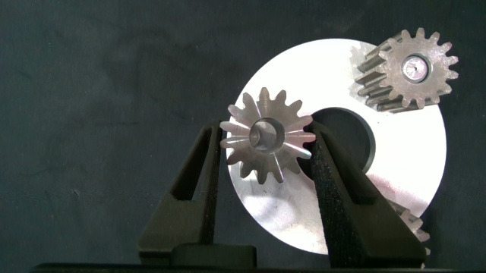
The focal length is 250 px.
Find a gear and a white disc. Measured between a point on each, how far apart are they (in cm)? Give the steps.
Gear: at (269, 136), depth: about 11.2 cm
White disc: at (313, 71), depth: about 15.6 cm
Difference in the image plane: about 5.3 cm
Depth difference = 15.6 - 11.2 = 4.4 cm
Distance = sqrt(difference in the image plane^2 + depth difference^2) = sqrt(5.3^2 + 4.4^2) = 6.9 cm
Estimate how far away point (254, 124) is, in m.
0.110
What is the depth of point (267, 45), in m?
0.164
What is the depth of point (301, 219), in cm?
15.9
